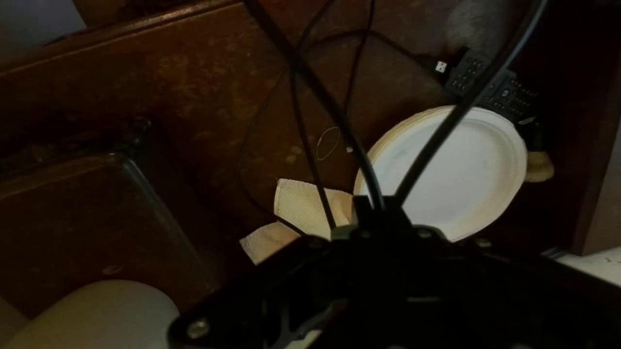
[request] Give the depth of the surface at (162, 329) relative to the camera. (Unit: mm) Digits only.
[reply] 417
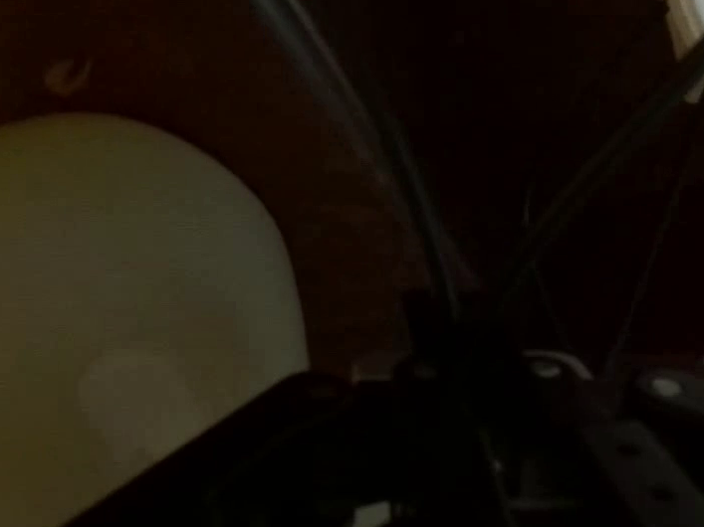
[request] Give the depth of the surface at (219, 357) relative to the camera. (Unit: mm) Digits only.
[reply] 246
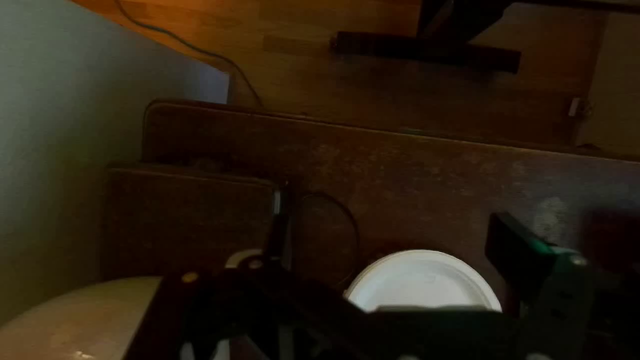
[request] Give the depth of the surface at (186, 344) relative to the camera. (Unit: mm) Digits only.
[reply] 83
